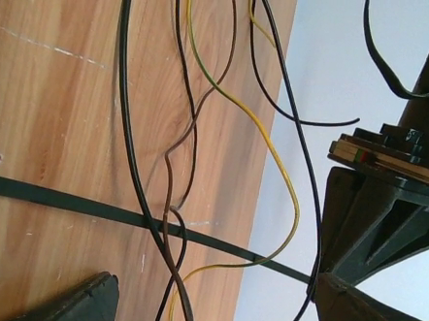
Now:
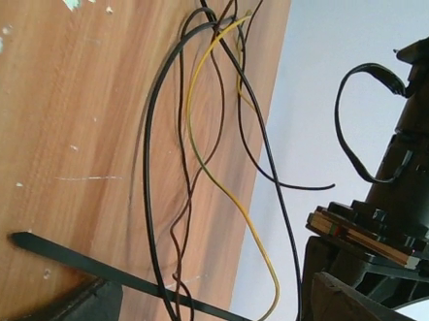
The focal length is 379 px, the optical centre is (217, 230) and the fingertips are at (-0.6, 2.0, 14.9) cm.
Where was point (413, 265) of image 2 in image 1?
out of view
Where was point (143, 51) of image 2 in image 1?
out of view
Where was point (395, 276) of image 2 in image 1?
out of view
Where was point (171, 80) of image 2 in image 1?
out of view
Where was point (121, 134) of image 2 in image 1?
[99, 5]
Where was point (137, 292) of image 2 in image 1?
[127, 226]
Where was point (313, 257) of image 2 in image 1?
[335, 189]
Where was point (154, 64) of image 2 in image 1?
out of view
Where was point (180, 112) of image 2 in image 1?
[177, 12]
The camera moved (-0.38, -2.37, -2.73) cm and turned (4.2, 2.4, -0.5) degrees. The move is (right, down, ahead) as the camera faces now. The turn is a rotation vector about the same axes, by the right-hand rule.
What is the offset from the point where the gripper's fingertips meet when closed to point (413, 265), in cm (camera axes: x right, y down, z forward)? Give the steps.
Match in image 1: out of view, so can't triangulate
Depth ~ 20.6 cm
Right of the camera = (x - centre x) * depth / focal length = (413 - 217) * 20.6 / 379 = 10.7 cm
Down from the camera = (y - centre y) * depth / focal length = (265 - 230) * 20.6 / 379 = 1.9 cm
Offset = (right, down, depth) - fingertips = (10.7, 1.9, 20.6) - (-0.6, 2.0, 14.9) = (11.3, -0.1, 5.7) cm
Between the fingers? no
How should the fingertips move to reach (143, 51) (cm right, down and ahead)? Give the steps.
Match in image 1: out of view, so can't triangulate
Depth ~ 15.1 cm
Right of the camera = (x - centre x) * depth / focal length = (143 - 217) * 15.1 / 379 = -2.9 cm
Down from the camera = (y - centre y) * depth / focal length = (51 - 230) * 15.1 / 379 = -7.1 cm
Offset = (right, down, depth) - fingertips = (-2.9, -7.1, 15.1) - (-0.6, 2.0, 14.9) = (-2.3, -9.1, 0.2) cm
Between the fingers? no
